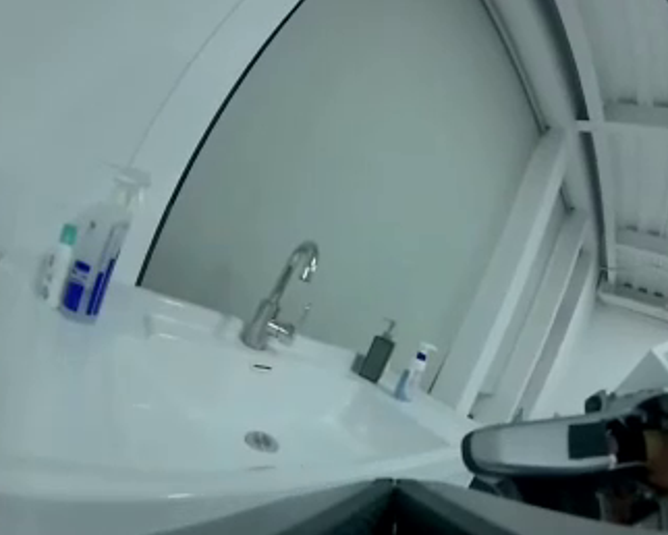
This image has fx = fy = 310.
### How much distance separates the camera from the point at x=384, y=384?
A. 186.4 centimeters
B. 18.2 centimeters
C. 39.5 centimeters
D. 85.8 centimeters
D.

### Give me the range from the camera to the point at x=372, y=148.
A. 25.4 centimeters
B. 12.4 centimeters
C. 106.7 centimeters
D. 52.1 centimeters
C.

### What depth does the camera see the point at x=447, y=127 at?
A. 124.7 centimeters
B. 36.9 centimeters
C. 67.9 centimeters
A.

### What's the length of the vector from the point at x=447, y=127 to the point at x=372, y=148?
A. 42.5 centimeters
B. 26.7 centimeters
A.

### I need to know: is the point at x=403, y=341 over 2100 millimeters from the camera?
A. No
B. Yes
A.

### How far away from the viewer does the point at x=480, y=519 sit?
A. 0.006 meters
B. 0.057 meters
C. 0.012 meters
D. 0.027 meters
B.

